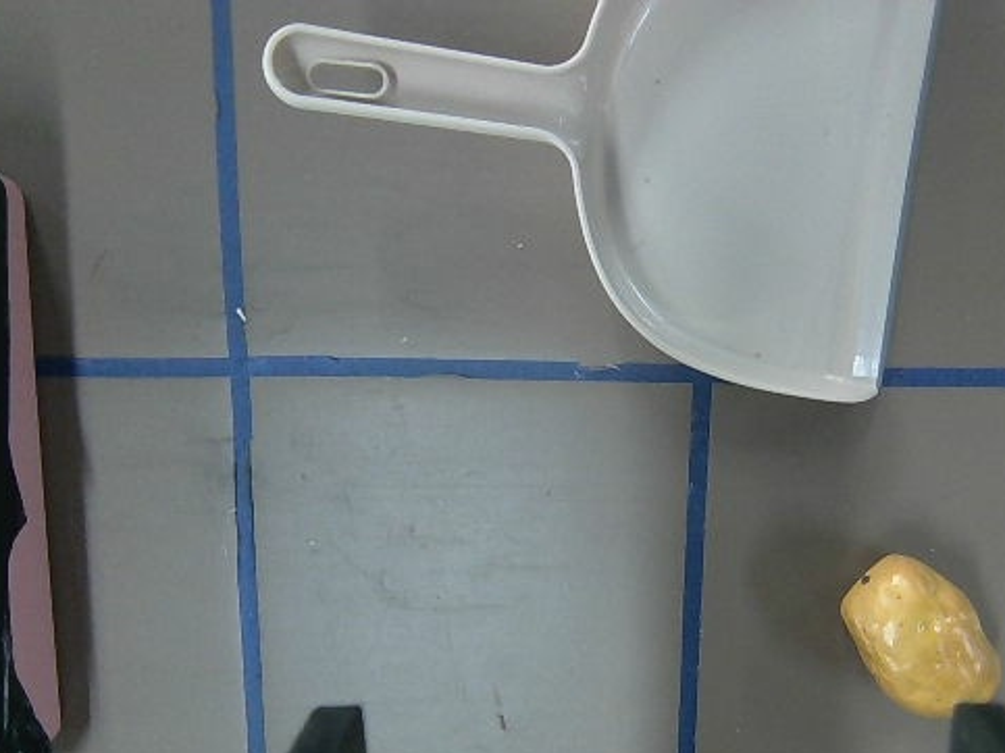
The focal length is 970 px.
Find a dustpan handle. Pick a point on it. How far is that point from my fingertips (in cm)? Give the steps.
Where the fingertips would meet: pixel (657, 731), depth ≈ 15.9 cm
Dustpan handle: pixel (331, 71), depth ≈ 41.1 cm
Forward = object depth - fingertip depth = 41.1 - 15.9 = 25.2 cm
Right of the fingertips ≈ -11.9 cm
Down from the fingertips ≈ -21.8 cm
Distance = sqrt(forward^2 + right^2 + down^2) = sqrt(25.2^2 + (-11.9)^2 + (-21.8)^2) = 35.4 cm
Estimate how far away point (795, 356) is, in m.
0.49
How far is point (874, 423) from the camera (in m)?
0.50
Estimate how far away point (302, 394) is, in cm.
50.5
